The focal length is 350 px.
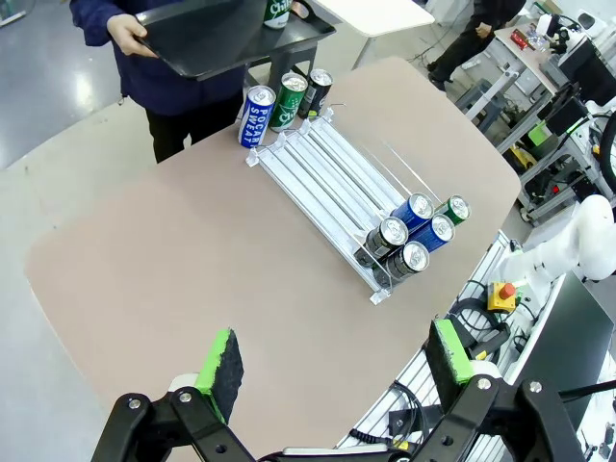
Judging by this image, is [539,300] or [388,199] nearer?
[388,199]

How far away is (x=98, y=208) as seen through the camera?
1.805ft

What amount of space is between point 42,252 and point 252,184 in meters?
0.420

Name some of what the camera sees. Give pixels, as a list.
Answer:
- green can (279, 12)

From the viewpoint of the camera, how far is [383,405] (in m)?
0.708

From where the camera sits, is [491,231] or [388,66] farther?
[388,66]

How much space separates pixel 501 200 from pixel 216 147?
2.544 feet

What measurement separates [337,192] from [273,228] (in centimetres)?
16.1

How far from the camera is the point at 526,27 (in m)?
1.772

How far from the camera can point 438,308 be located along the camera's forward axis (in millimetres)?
679

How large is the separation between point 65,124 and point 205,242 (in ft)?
5.206

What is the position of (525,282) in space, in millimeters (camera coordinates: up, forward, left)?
(-137, 870, -634)

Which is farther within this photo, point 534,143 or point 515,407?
point 534,143

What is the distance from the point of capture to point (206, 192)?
628 mm

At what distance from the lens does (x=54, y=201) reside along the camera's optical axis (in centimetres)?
134.2

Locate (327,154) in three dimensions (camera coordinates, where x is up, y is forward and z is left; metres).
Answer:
(0.176, 0.741, -0.045)

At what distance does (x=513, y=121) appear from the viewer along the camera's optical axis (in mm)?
2680

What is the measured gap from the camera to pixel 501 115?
106.23 inches
